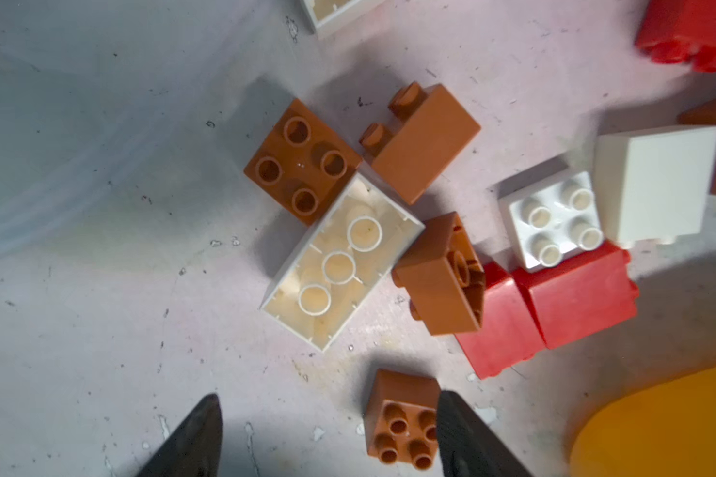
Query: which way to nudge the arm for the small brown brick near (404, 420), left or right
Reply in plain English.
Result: Right, that's it.
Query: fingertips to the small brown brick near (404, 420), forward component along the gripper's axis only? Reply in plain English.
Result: 3.0 centimeters forward.
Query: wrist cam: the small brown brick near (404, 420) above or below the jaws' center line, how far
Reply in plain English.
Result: Offset is 5.2 centimeters down.
